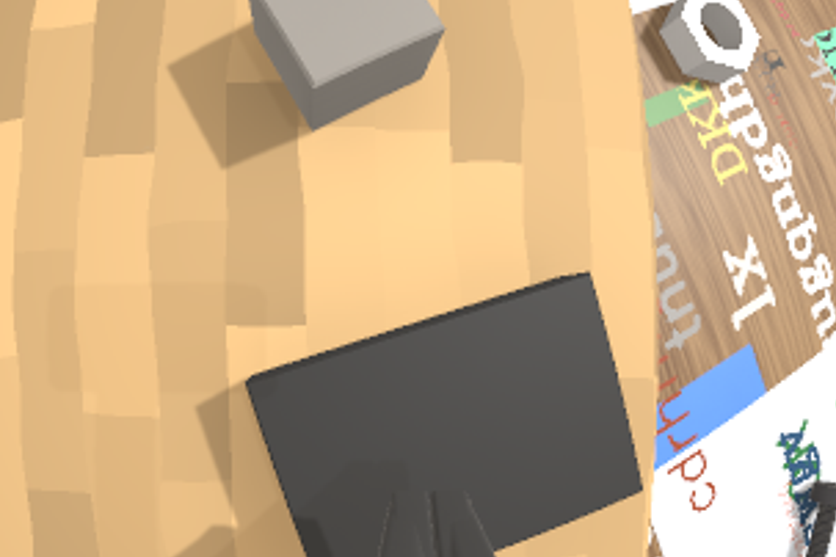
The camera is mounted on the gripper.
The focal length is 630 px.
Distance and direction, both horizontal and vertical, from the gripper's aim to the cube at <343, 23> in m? Translate 0.020 m left and 0.102 m up.
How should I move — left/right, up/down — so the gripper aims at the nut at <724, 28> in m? 0.123 m right and 0.120 m up, roughly.
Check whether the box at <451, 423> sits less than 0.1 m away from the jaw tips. yes
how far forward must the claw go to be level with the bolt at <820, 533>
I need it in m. Close to 0.052 m.
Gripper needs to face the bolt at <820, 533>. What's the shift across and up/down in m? Shift 0.172 m right and 0.065 m down.
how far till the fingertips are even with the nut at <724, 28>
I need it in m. 0.124 m ahead.
